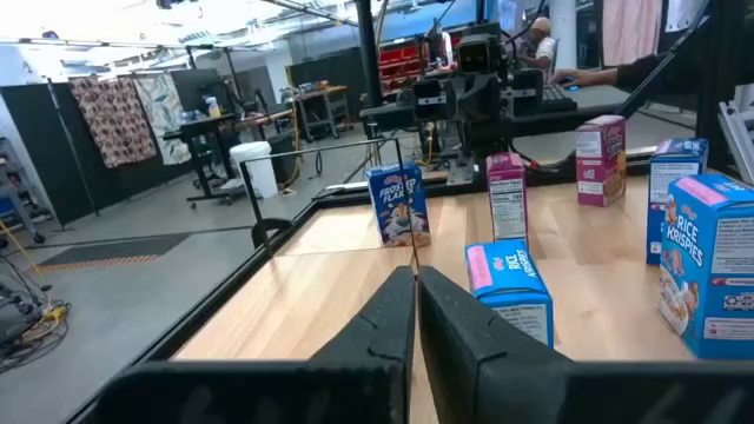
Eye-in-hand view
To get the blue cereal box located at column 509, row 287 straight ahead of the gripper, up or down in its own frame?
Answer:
Move down.
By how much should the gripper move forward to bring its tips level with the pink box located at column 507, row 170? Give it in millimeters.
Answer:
The pink box located at column 507, row 170: 330 mm.
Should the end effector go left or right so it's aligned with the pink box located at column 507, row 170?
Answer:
Hmm, right.
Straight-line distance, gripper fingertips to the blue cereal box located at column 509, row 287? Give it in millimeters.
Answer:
The gap is 121 mm.
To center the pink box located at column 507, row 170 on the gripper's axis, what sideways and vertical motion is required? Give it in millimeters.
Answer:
Shift 133 mm to the right and 44 mm down.
